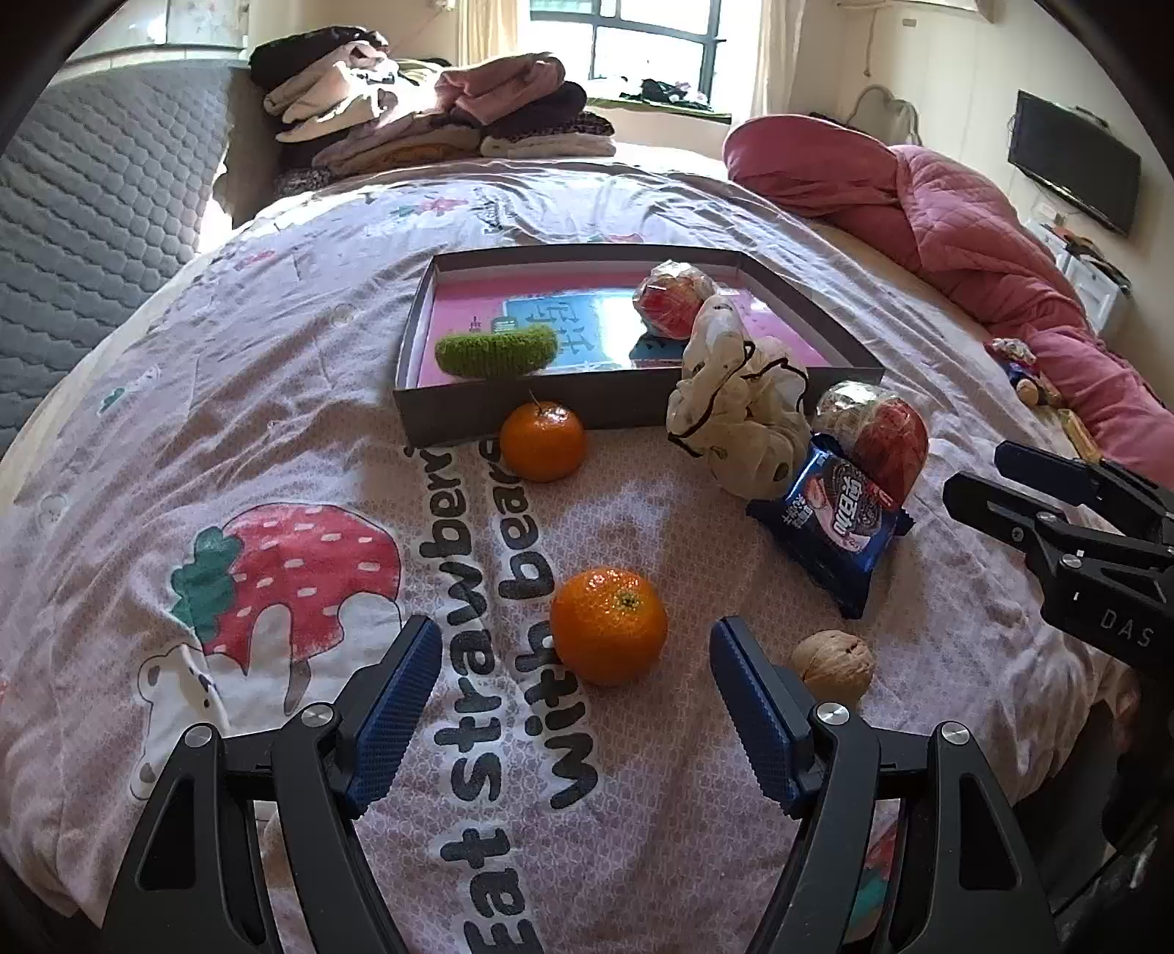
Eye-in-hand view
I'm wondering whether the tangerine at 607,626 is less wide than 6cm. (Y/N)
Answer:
Y
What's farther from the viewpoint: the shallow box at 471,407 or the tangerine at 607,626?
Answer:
the shallow box
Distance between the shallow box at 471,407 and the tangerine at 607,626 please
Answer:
127mm
